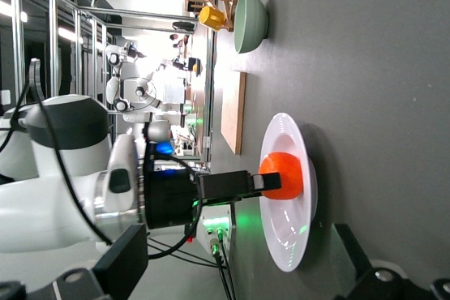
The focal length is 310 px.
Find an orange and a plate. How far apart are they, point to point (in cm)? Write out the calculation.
Orange: at (283, 175), depth ≈ 41.0 cm
Plate: at (288, 248), depth ≈ 42.9 cm
Difference in the image plane ≈ 10.4 cm
Depth difference = 42.9 - 41.0 = 1.9 cm
Total distance = sqrt(difference in the image plane^2 + depth difference^2) = sqrt(10.4^2 + 1.9^2) = 10.6 cm
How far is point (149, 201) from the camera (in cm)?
36.1
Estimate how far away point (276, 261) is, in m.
0.447
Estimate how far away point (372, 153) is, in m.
0.298
